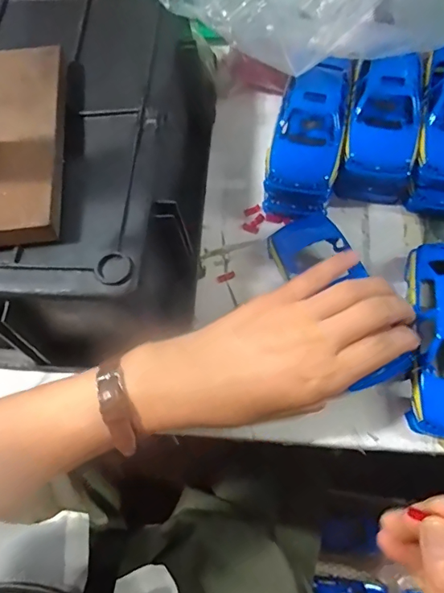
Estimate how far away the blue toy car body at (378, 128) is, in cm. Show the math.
Edge pixels: (398, 55), (370, 202)
Physical span: about 11.3 cm
Span in pixels = sqrt((398 - 370)^2 + (202 - 55)^2) = 150 px
Focal length: about 460 px
Depth = focal length * physical span / span in pixels = 460 * 11.3 / 150 = 34.7 cm
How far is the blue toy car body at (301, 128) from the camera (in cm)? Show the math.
Edge pixels: (327, 58), (295, 219)
Physical span: about 12.3 cm
Span in pixels = sqrt((327 - 295)^2 + (219 - 58)^2) = 164 px
Depth = focal length * physical span / span in pixels = 460 * 12.3 / 164 = 34.5 cm
